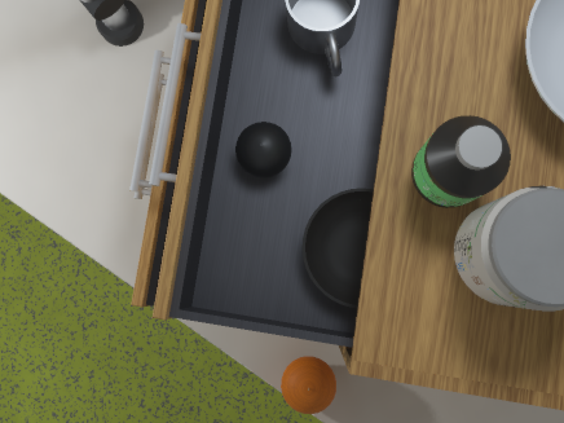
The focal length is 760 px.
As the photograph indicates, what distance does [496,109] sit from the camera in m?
0.683

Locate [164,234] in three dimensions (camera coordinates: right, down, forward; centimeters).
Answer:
(-12.7, 2.5, 82.9)

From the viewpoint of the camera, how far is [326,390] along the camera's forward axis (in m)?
1.054

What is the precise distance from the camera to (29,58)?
1.179 meters

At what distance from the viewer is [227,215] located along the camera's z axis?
31.23 inches

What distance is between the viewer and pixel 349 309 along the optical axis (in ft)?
2.559

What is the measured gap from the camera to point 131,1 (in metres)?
1.147

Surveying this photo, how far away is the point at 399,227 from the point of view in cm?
67.7

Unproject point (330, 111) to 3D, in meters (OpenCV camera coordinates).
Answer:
(0.051, -0.105, 0.798)

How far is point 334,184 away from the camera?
792mm

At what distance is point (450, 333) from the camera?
2.190ft

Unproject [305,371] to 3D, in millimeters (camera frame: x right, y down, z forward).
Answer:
(32, 217, 1055)
